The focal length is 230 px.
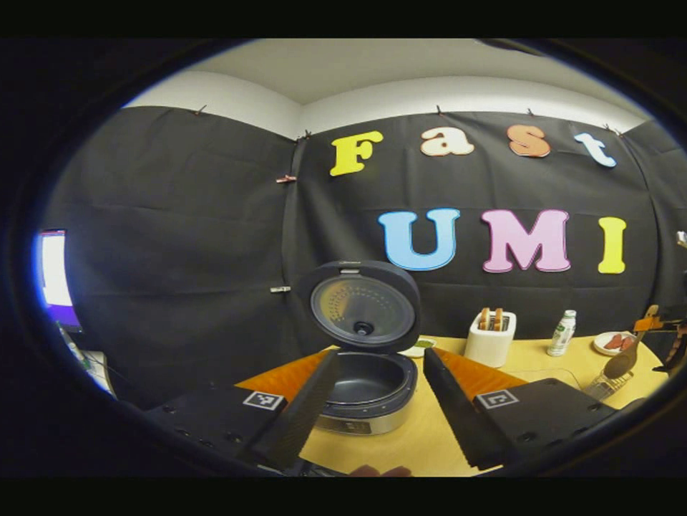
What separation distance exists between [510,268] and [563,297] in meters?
0.266

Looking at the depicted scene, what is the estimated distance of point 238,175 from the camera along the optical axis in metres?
0.942

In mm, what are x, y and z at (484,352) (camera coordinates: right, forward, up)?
(359, 467, -286)

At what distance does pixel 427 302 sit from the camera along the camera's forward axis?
86.6cm

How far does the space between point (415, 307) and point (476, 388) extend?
0.990ft

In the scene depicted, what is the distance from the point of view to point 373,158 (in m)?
0.900

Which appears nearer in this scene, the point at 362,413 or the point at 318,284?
the point at 362,413

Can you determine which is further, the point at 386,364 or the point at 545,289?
the point at 545,289

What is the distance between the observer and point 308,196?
106.2 centimetres

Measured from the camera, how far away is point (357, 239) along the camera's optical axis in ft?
3.214

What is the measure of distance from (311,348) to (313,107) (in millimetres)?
1715

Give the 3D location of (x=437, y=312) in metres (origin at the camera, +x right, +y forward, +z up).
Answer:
(0.379, 0.848, -0.256)

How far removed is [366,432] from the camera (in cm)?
26.8

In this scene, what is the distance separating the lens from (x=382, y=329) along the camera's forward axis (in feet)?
1.431

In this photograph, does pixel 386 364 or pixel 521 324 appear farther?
pixel 521 324

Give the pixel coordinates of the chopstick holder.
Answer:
(602, 387)

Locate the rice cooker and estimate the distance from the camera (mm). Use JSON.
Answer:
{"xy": [368, 390], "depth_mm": 425}

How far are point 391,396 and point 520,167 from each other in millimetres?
960

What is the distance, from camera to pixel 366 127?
900 millimetres
